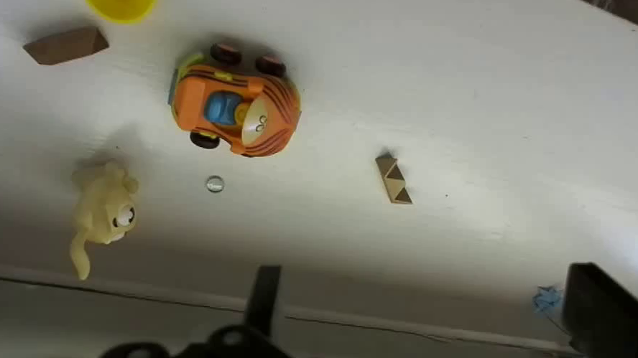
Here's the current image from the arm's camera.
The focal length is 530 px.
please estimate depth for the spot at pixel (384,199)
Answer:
67.6 centimetres
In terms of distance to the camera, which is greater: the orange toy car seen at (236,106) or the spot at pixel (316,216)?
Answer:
The spot at pixel (316,216)
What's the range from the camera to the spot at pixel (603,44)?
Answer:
63.9 centimetres
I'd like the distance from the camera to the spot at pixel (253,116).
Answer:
53.7 centimetres
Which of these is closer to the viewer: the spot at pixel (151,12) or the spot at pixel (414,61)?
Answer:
The spot at pixel (151,12)
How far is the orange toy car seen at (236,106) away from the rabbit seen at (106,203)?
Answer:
15.4 centimetres
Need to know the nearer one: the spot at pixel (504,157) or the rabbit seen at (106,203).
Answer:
The rabbit seen at (106,203)
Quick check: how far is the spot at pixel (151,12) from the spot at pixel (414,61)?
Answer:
28.1 centimetres
